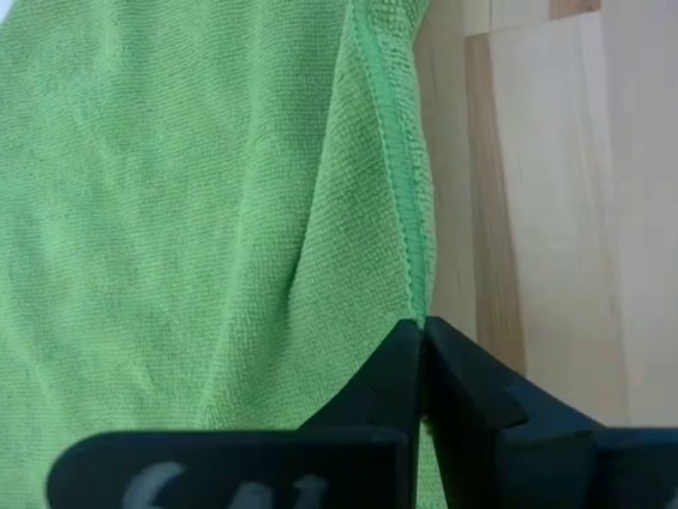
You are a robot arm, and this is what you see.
Question: Guess how far the spot at (x=674, y=405) is from the lens. Answer in centimeters.
Answer: 12.3

Question: From the camera's point of view, which is nearer: the spot at (x=391, y=146) or the spot at (x=394, y=405)?
Answer: spot at (x=394, y=405)

Question: What depth would a depth sensor at the camera report for the spot at (x=589, y=180)? Answer in centimeters.
Answer: 14.1

Question: Find the difference in distance from the camera, the spot at (x=14, y=354) versus the spot at (x=358, y=74). Answer in centimeters.
Answer: 8.5

Question: Could you estimate how far the spot at (x=181, y=266) is from the camera? Answer in centimeters.
Answer: 18.8

Question: I'd like to know the distance between the spot at (x=674, y=405) and the spot at (x=14, y=354). Answer in centimeters.
Answer: 26.8

